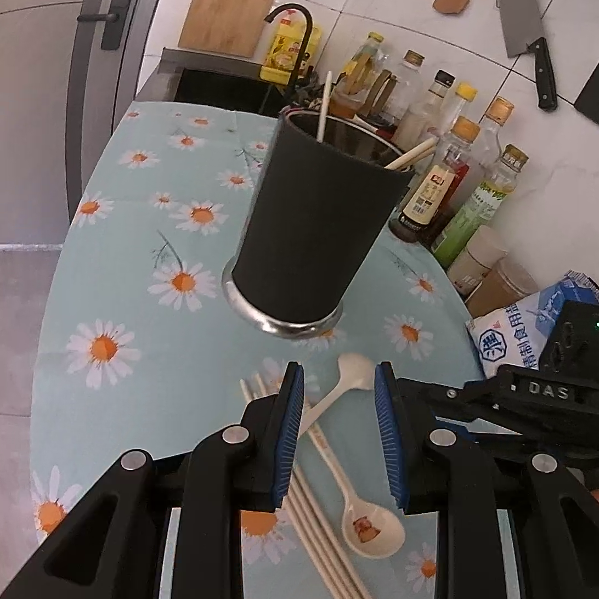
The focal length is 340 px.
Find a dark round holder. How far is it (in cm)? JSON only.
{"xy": [326, 200], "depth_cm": 21.1}
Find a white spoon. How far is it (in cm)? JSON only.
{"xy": [356, 368], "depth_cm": 27.6}
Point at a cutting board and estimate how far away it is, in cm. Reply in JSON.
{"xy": [213, 27], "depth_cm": 76.9}
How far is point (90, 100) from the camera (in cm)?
78.9
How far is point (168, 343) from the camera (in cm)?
23.7
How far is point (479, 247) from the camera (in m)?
0.411
